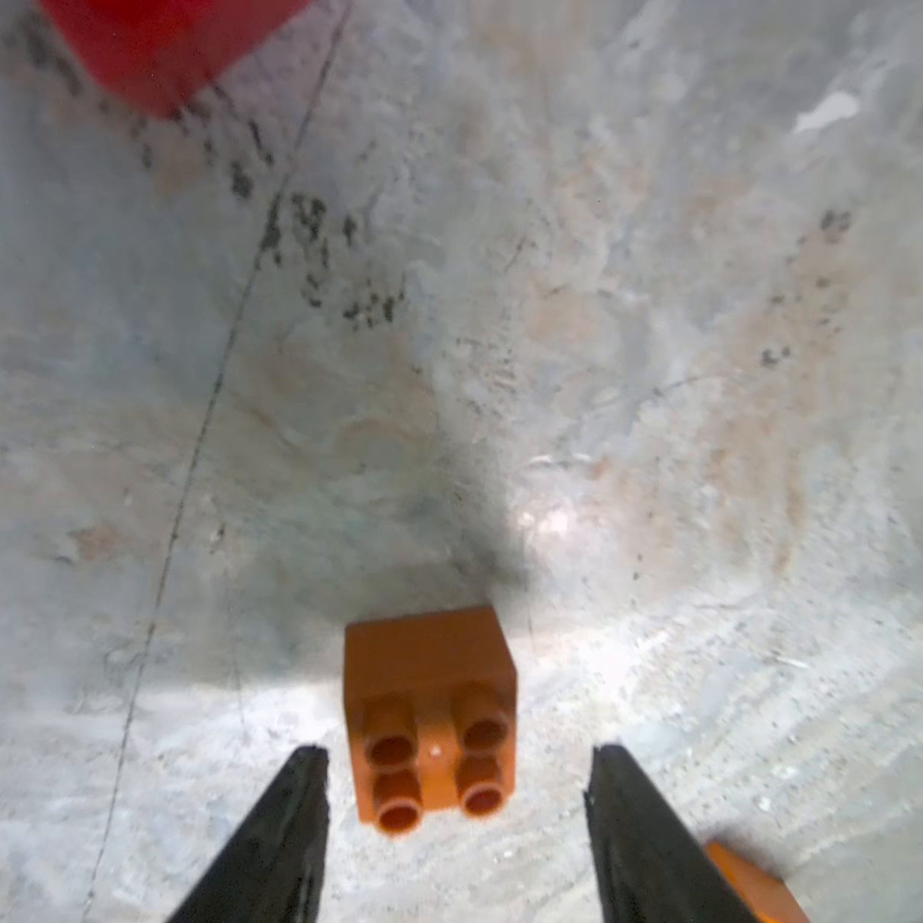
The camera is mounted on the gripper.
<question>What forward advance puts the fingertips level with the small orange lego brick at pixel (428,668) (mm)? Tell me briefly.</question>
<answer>About 8 mm.</answer>
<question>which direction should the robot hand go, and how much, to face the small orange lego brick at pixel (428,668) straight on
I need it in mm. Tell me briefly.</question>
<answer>Translate 5 mm left and 14 mm up.</answer>
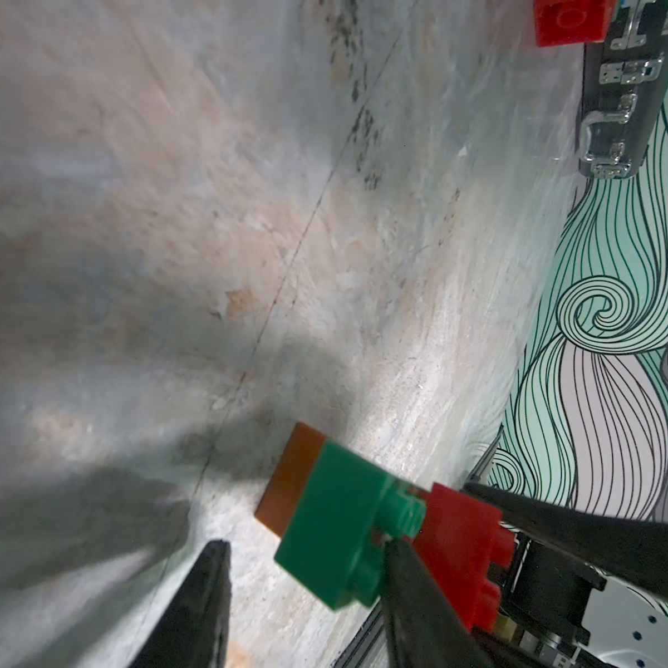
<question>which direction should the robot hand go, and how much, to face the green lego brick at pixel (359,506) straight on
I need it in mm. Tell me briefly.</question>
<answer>Translate 14 mm right and 13 mm up.</answer>
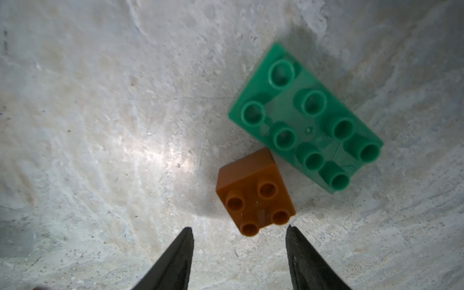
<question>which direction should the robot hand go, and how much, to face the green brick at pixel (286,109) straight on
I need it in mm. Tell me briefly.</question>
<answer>Translate 20 mm right and 70 mm up.</answer>
